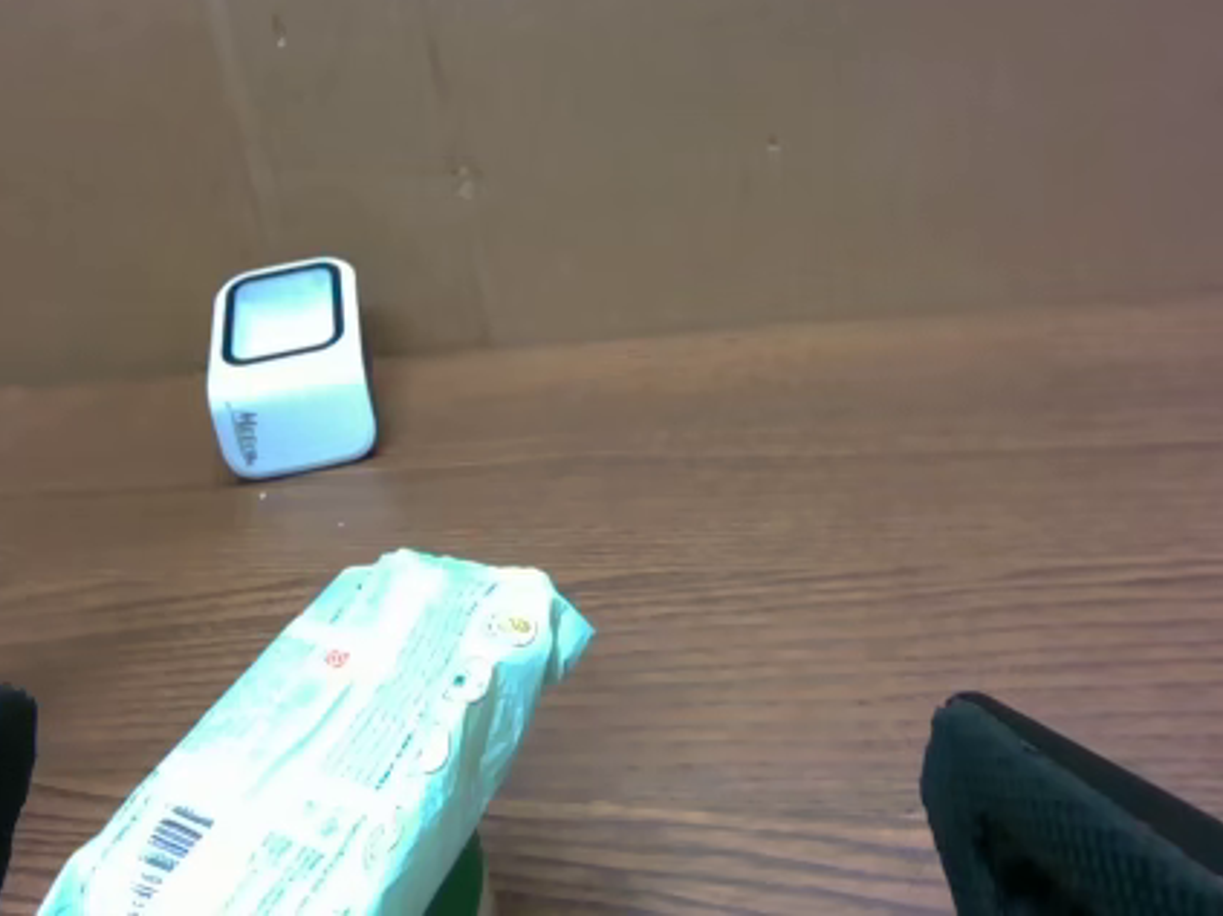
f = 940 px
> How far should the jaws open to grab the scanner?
8.9 centimetres
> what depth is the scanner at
52.5 centimetres
